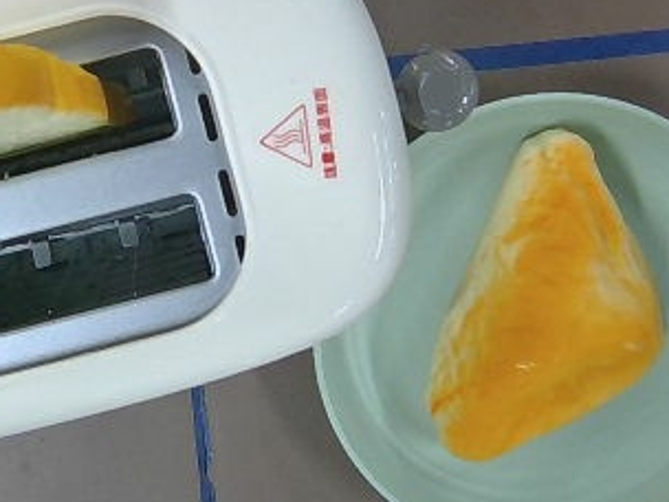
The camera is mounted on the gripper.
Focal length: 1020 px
- Now find how far pixel [29, 260] is from pixel [542, 315]. Give it in metres.
- Around 0.203 meters
- Now find how far pixel [273, 51] is from pixel [3, 117]. Give it in metres.
- Around 0.085 meters
- Now find how far pixel [632, 357] is from pixel [608, 483]. Give it in metres.
- Around 0.082 meters
